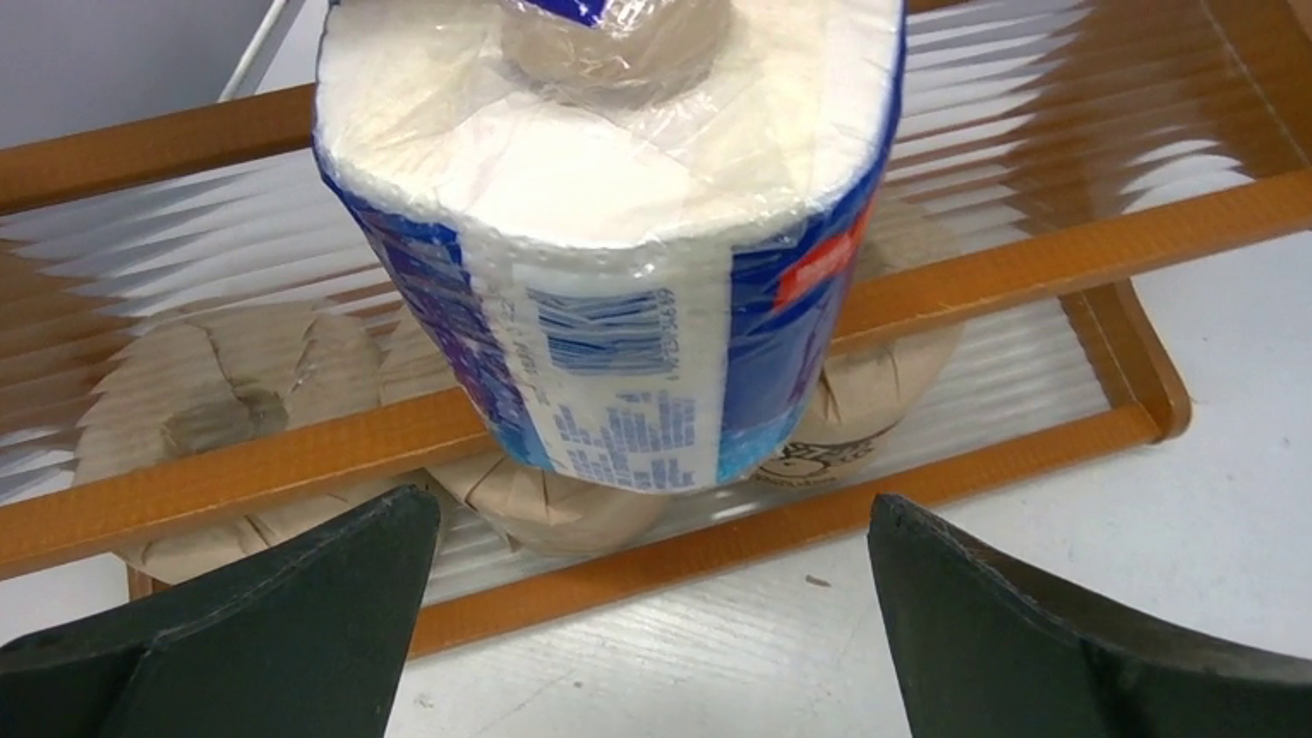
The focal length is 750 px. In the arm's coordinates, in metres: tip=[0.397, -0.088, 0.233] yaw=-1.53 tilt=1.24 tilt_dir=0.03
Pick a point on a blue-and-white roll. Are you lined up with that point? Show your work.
Blue-and-white roll: pixel (619, 258)
Where the gripper would land if lowered vertically: (649, 616)
Gap right in the image: about -0.004 m
Gap up in the image: about 0.024 m
Image right, in the arm's axes = (cos(yaw), sin(yaw)) = (cos(-1.53), sin(-1.53)) = (0.041, -0.999)
Image up, in the arm's axes = (-sin(yaw), cos(yaw)) = (0.999, 0.041)
Move = gap right * image right + gap up * image up = -0.004 * (0.041, -0.999) + 0.024 * (0.999, 0.041) = (0.024, 0.005) m
Target = tip + move = (0.397, -0.088) + (0.024, 0.005) = (0.421, -0.083) m
Length of the move = sqrt(0.024^2 + 0.005^2) = 0.025 m
Lined up (within 0.02 m)? 0.025 >= 0.02, so no
